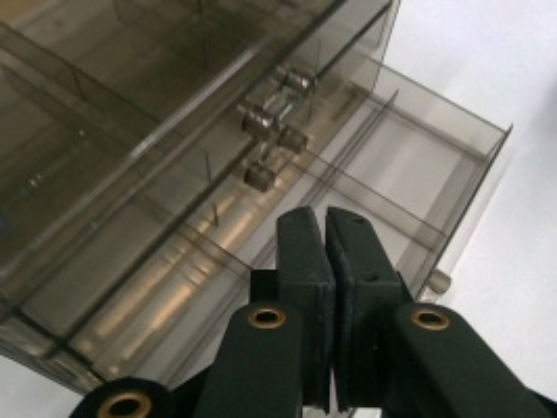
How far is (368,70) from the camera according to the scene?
0.267m

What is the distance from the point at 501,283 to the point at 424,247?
0.043 meters

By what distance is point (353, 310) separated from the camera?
0.258 ft

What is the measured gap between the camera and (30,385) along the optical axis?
194 mm

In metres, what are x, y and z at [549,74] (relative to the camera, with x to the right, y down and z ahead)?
(0.188, -0.093, 0.313)

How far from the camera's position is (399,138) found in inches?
10.89

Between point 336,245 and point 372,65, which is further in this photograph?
point 372,65

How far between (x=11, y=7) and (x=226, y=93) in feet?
0.436

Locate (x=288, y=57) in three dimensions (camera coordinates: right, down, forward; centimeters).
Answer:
(0.4, -5.4, 16.3)

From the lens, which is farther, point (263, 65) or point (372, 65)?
point (372, 65)

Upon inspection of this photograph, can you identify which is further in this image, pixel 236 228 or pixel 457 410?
pixel 236 228

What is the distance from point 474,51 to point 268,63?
8.91 inches

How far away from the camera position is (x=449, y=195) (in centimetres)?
25.8

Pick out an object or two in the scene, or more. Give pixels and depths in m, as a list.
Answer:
- open drawer (420, 164): 0.268 m

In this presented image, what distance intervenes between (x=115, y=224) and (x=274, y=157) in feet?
0.283

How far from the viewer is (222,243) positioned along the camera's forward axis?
0.767 ft

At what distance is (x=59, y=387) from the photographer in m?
0.195

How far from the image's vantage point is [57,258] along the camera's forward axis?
11.5 cm
